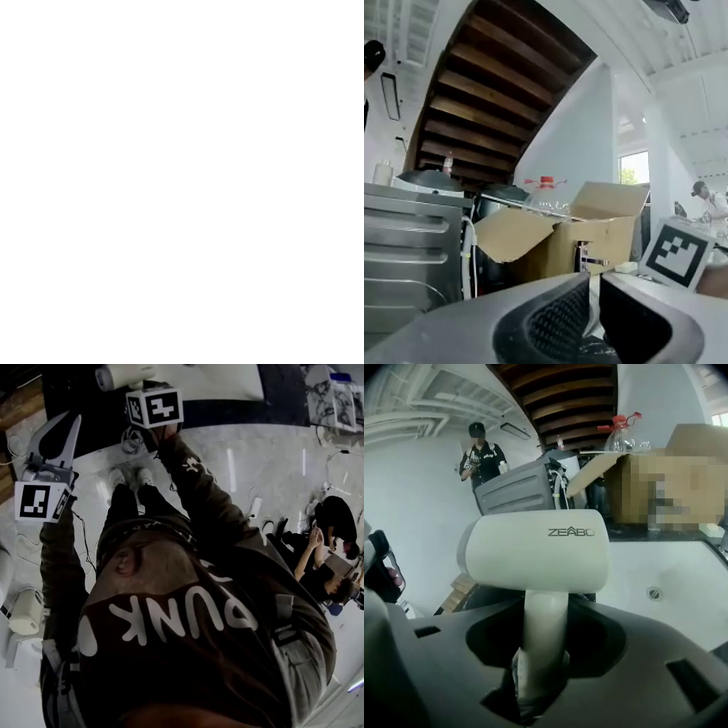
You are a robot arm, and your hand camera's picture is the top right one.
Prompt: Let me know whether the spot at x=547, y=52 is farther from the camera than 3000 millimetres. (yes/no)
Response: No

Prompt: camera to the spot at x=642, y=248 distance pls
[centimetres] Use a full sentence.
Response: From where the picture was taken, the spot at x=642, y=248 is about 155.4 centimetres away.

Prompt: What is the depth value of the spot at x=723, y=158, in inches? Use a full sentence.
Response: The estimated depth of the spot at x=723, y=158 from the camera is 122.1 inches.

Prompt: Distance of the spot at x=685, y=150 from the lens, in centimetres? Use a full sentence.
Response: From the viewpoint of this photo, the spot at x=685, y=150 is 313.5 centimetres away.

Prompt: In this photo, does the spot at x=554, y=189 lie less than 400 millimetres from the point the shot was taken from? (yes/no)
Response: No

